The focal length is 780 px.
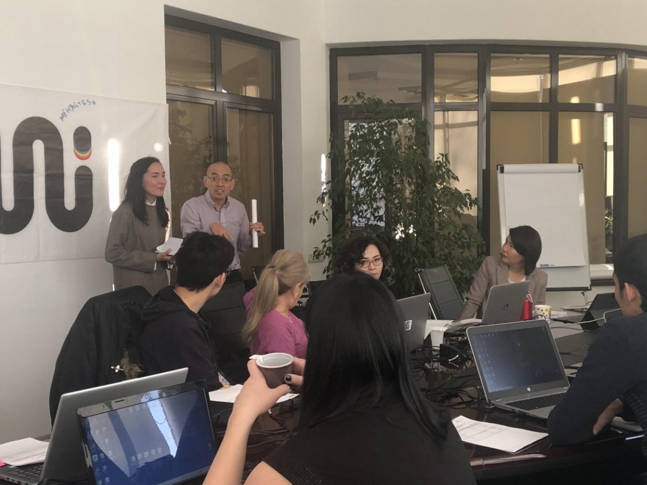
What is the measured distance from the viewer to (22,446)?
7.48 ft

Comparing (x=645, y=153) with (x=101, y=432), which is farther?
(x=645, y=153)

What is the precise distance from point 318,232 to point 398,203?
0.88 metres

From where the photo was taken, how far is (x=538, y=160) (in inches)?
296

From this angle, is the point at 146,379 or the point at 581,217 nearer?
the point at 146,379

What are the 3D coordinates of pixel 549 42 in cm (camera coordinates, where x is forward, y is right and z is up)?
(713, 210, 186)

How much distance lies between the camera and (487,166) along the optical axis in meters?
7.28

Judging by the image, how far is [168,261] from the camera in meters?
4.87

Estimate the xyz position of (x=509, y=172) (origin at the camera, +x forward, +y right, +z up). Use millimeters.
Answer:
(7020, 1703, 638)

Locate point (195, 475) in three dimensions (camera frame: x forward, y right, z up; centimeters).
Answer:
(191, -31, -57)

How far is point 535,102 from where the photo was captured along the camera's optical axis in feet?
24.5

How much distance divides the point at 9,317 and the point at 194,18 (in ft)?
8.60

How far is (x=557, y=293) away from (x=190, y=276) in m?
5.26

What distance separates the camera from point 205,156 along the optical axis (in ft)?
20.0

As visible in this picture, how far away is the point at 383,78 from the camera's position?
722 cm

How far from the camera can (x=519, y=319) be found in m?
4.19

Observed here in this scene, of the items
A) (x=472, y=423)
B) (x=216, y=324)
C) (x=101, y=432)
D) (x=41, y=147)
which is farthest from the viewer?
(x=41, y=147)

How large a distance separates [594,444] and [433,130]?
5.20 m

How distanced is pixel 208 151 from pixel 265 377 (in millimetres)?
4690

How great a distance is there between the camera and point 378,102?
6.49m

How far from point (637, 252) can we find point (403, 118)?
4522 millimetres

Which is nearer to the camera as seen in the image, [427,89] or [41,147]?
[41,147]

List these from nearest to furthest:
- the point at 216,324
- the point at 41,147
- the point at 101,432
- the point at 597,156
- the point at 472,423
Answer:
the point at 101,432 → the point at 472,423 → the point at 216,324 → the point at 41,147 → the point at 597,156
